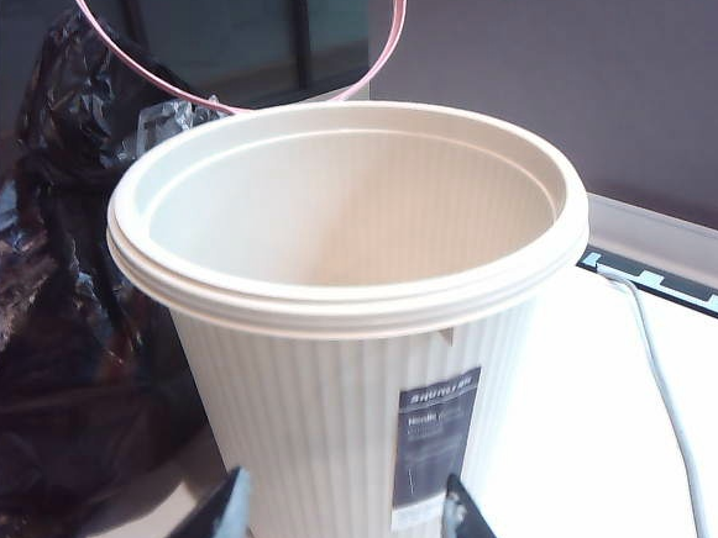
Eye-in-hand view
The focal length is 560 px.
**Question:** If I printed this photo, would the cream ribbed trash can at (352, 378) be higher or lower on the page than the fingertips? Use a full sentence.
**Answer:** The cream ribbed trash can at (352, 378) is higher in the photo.

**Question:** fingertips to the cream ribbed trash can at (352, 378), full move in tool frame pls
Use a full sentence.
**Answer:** Measured from the fingertips in the gripper's frame, the cream ribbed trash can at (352, 378) lies 1.2 cm to the left, 8.4 cm down and 11.7 cm forward.

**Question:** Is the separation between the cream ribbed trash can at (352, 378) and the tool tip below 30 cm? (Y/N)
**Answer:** Y

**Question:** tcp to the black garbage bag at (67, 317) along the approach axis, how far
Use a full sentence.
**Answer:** Looking down the gripper's axis, the fingertips are behind the black garbage bag at (67, 317) by 21.5 cm.

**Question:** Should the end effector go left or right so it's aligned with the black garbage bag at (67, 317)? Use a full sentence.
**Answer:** Aligning the TCP with the black garbage bag at (67, 317) requires a shift to the left.

